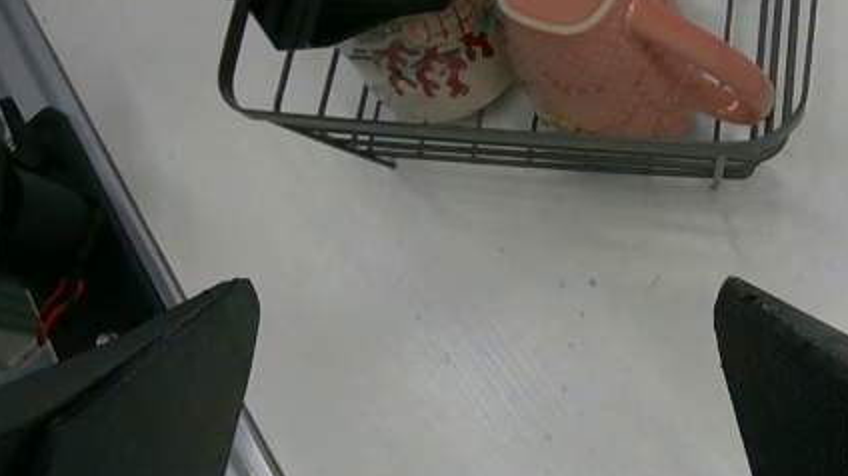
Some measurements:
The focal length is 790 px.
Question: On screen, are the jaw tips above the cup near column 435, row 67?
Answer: No.

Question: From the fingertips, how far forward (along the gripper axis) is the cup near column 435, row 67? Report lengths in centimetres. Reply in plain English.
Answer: It's 18.2 cm.

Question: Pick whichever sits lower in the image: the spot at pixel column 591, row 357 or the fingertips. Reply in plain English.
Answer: The spot at pixel column 591, row 357 is lower in the image.

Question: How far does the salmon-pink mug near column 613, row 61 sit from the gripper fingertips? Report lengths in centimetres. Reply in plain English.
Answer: Around 17.3 cm to the salmon-pink mug near column 613, row 61.

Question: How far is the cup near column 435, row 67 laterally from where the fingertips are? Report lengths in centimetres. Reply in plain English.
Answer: I'd say 2.2 cm left.

